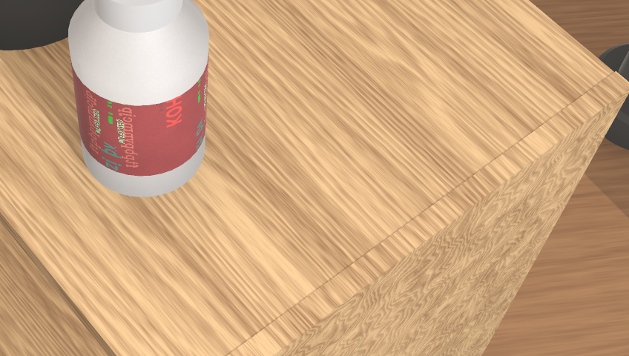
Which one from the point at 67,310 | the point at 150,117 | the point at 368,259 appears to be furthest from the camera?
the point at 67,310

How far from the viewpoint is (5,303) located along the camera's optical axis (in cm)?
71.8

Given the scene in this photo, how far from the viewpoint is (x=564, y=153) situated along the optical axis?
0.48 metres

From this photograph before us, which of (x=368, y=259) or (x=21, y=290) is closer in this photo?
(x=368, y=259)

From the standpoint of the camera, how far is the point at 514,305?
769mm

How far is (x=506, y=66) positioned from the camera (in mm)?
481

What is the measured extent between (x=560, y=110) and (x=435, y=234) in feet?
0.29

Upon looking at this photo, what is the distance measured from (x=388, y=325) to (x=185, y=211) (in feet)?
0.37

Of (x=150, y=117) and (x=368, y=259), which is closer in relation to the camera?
(x=150, y=117)

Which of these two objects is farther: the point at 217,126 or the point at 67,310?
the point at 67,310

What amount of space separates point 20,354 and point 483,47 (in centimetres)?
38.0

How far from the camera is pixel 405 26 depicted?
0.49 m

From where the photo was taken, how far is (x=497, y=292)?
603mm

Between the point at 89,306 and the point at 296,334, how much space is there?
76mm

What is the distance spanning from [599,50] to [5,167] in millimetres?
614

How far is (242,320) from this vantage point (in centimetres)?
40.0

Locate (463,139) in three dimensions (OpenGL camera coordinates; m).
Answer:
(0.062, 0.016, -0.456)

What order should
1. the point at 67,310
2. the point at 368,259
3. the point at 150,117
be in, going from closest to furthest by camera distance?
the point at 150,117 → the point at 368,259 → the point at 67,310

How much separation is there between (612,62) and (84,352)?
46.0 cm

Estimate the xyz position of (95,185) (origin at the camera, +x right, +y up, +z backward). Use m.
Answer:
(-0.085, -0.003, -0.425)

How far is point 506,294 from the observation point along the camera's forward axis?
2.060 ft

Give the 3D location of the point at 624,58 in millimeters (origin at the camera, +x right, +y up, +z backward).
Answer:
(245, 94, -862)

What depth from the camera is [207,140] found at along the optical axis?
1.450 ft
